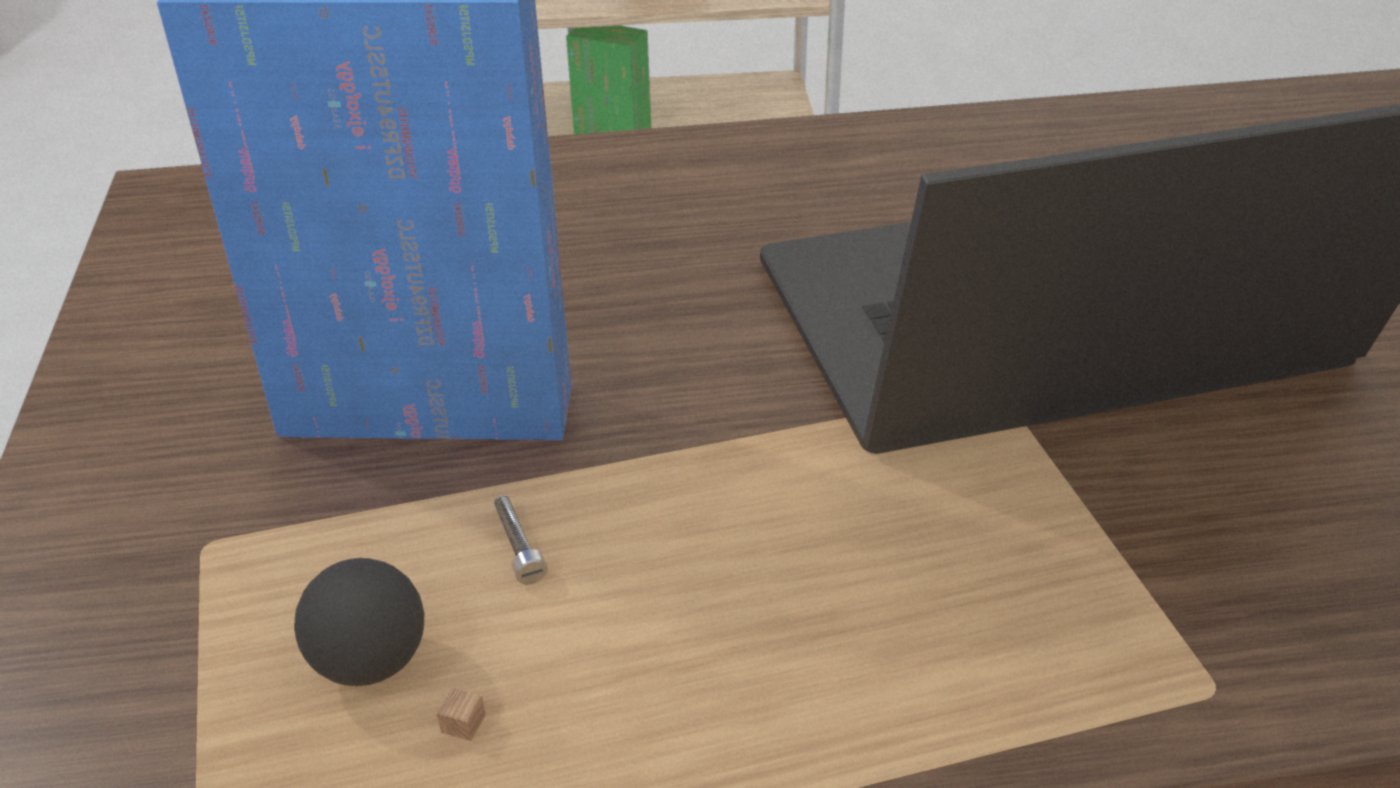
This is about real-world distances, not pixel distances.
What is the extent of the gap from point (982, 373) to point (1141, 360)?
0.371ft

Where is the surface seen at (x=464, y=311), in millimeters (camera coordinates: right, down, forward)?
(-142, -50, 807)

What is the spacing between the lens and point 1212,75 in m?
2.642

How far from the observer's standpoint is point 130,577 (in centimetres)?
77.9

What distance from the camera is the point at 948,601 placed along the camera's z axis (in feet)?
2.478

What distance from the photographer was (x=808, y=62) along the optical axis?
2.714 metres

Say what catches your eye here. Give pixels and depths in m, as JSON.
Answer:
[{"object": "ball", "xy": [359, 622], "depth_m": 0.673}, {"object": "bolt", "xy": [526, 557], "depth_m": 0.761}]

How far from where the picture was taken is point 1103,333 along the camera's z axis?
0.814 meters

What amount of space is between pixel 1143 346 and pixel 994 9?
225.4cm

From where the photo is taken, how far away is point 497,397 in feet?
2.783

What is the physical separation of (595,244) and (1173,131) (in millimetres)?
532

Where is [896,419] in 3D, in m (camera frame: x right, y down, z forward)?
(0.122, 0.016, 0.829)

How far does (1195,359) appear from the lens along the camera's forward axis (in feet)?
2.829

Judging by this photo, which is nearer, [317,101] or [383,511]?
[317,101]

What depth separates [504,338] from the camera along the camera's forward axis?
81.9 centimetres

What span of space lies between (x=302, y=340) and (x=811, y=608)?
351 millimetres

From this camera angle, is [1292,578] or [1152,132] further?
[1152,132]

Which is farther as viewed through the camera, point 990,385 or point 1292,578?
point 990,385
